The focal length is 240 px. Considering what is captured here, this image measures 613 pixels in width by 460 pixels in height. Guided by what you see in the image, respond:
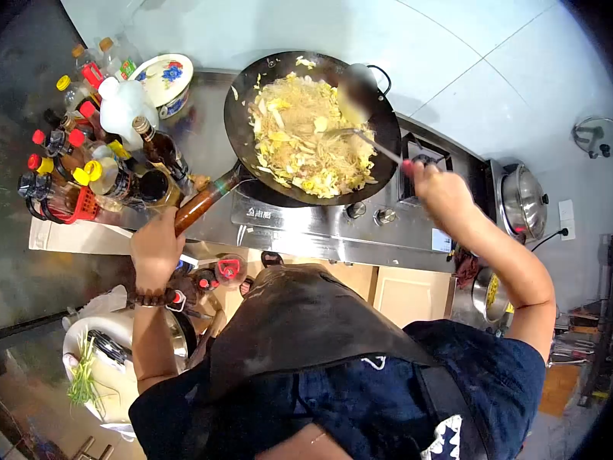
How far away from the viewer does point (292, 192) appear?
1.480 ft

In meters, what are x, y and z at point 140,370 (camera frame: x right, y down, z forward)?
(-0.248, 0.216, 0.244)

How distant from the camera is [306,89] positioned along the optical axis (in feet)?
1.602

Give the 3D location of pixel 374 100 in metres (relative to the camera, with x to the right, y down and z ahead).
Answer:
(0.180, -0.328, 0.517)

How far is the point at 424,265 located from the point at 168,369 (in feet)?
2.426

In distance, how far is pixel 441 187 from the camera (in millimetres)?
253

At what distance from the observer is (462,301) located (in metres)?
0.703

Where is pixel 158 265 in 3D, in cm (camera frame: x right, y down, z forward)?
(-20.2, 4.8, 27.5)

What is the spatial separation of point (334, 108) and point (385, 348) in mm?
515

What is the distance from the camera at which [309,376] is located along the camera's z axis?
19.4 centimetres

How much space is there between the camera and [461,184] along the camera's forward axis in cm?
24.6

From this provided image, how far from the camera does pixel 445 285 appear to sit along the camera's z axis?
74.9cm

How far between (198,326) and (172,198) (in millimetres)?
886

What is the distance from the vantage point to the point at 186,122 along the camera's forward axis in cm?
57.6

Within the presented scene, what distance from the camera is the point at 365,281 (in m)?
1.450
